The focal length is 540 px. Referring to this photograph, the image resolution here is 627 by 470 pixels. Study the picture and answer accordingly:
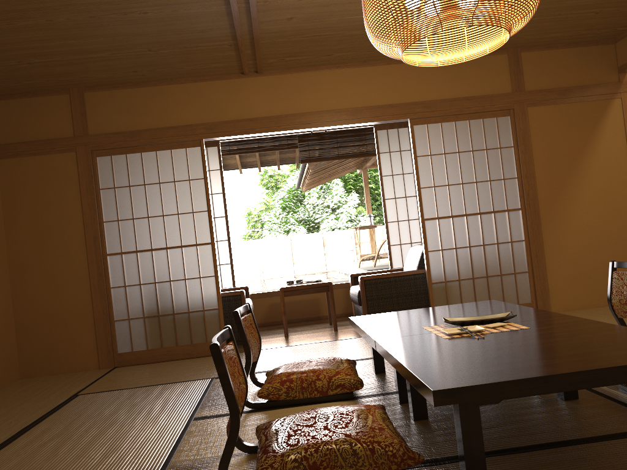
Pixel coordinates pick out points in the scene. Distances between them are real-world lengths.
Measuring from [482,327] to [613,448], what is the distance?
2.48 ft

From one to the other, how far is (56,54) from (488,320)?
11.7ft

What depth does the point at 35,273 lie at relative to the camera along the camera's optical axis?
4.77m

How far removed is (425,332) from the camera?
2687 mm

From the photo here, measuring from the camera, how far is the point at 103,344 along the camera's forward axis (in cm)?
478

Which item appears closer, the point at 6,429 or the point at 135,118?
the point at 6,429

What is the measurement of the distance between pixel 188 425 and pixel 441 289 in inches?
218

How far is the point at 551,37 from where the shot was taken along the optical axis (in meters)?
4.89

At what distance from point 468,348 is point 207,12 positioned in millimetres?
2807

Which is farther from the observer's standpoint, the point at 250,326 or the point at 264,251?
the point at 264,251

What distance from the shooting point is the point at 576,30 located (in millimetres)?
4786

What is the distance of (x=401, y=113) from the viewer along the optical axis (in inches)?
196

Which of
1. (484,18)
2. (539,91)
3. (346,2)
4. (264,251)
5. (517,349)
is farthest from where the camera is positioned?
(264,251)

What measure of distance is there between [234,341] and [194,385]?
1.61m

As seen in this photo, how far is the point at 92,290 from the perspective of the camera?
4788 millimetres

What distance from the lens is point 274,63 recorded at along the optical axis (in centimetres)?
476

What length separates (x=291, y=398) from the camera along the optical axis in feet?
9.59

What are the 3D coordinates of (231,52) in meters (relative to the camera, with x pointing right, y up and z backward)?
(-0.66, 1.57, -4.40)

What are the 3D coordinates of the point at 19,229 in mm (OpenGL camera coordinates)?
(-2584, 141, -4769)

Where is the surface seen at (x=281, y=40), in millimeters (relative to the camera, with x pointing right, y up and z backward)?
(-248, 1617, -4263)

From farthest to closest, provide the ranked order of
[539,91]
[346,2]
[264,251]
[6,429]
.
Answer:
[264,251] → [539,91] → [346,2] → [6,429]

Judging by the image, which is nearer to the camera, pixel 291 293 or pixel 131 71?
pixel 131 71

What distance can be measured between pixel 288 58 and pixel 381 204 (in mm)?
15458
